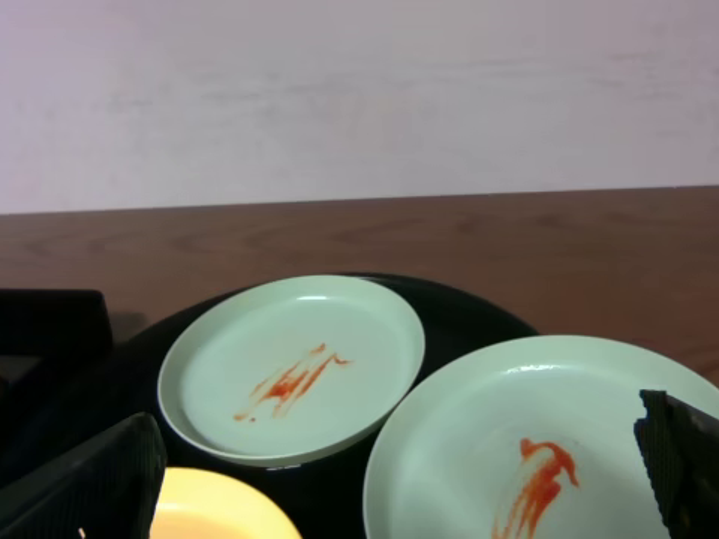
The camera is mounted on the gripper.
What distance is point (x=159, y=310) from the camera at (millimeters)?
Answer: 460 mm
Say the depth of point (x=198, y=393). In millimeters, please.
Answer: 345 mm
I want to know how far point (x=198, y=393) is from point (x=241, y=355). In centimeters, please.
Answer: 4.4 cm
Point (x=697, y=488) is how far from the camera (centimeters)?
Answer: 7.7 cm
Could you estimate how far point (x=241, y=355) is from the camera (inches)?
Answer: 14.8 in
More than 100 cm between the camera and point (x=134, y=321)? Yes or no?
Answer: no
